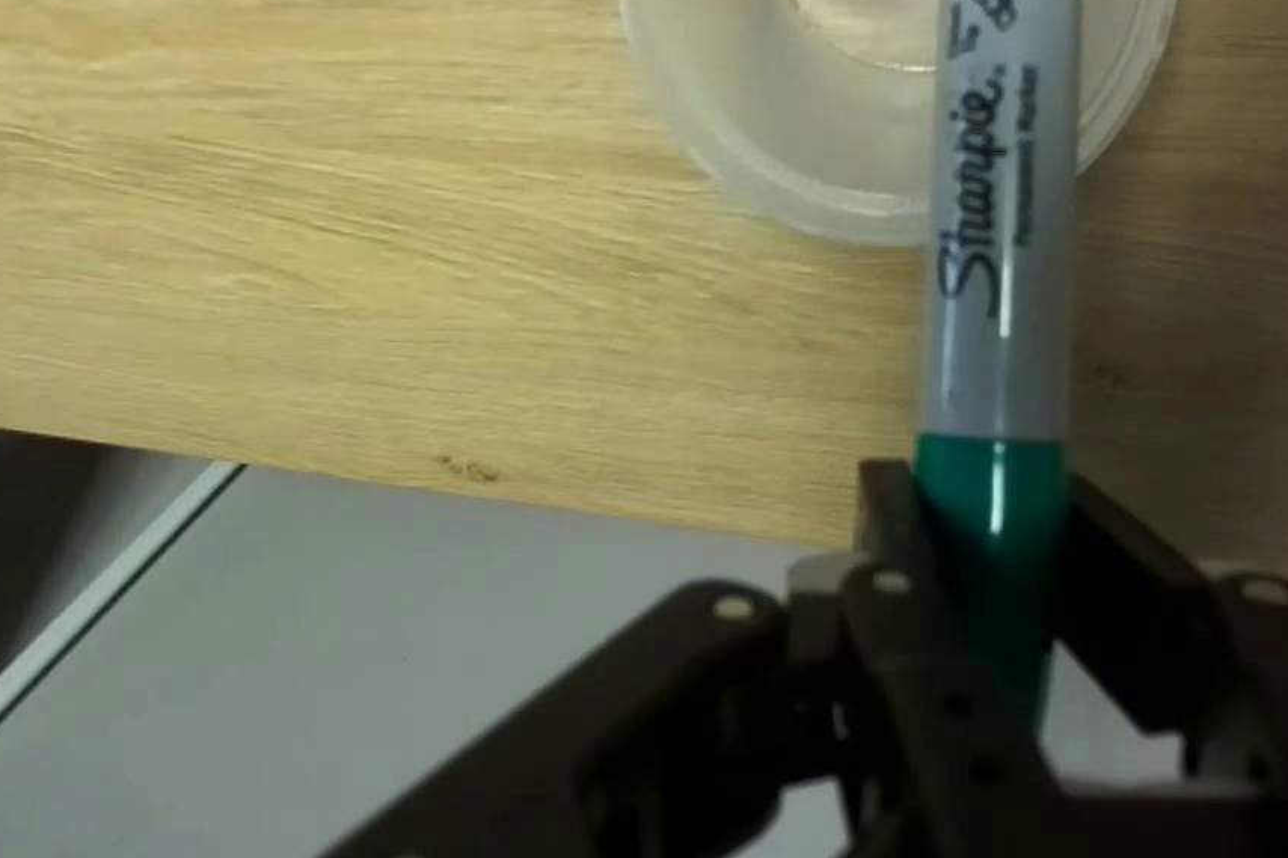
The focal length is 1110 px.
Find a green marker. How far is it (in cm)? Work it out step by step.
Pixel: (988, 463)
Edge pixels: (926, 301), (1067, 305)
Span in pixels = sqrt((1067 - 926)^2 + (305 - 301)^2) = 141 px
Physical span: about 1.9 cm
Depth = focal length * physical span / span in pixels = 1110 * 1.9 / 141 = 15.0 cm
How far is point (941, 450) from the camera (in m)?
0.151
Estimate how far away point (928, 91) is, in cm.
30.6
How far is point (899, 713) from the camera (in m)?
0.099
